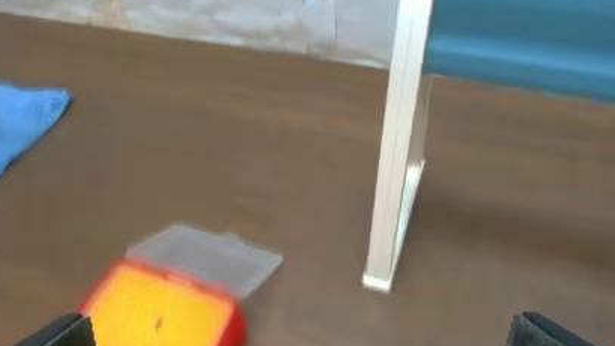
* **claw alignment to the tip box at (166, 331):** 107 mm left; 218 mm down
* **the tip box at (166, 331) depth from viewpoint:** 381 mm
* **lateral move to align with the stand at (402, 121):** 68 mm right
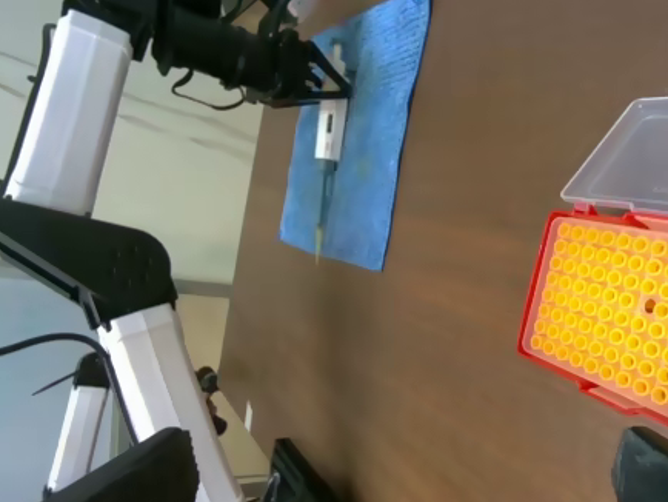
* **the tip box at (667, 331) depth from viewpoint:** 223 mm
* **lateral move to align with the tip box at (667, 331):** 115 mm right
